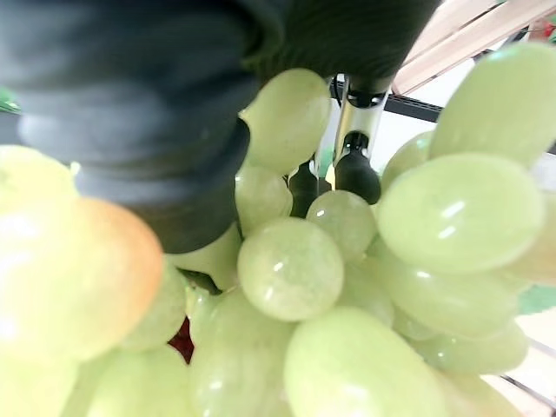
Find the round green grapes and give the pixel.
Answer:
[347,287]

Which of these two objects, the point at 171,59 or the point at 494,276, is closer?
the point at 171,59

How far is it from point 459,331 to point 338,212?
43 mm

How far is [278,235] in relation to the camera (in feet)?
0.197

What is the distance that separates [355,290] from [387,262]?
0.013m

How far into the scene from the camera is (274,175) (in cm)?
9.1

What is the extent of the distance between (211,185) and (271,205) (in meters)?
0.035

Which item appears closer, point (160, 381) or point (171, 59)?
point (171, 59)

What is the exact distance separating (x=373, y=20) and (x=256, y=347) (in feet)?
0.255

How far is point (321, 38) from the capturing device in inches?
2.55

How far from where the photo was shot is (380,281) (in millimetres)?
78

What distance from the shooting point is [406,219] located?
2.41 inches

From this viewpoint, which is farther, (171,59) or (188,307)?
(188,307)

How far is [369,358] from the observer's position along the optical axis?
0.050 m

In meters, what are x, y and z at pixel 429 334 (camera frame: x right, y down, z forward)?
(0.050, 0.034, 0.083)

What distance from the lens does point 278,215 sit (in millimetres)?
89

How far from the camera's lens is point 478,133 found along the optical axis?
0.057 m

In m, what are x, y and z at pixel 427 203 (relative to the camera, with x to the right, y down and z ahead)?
(0.034, -0.004, 0.057)
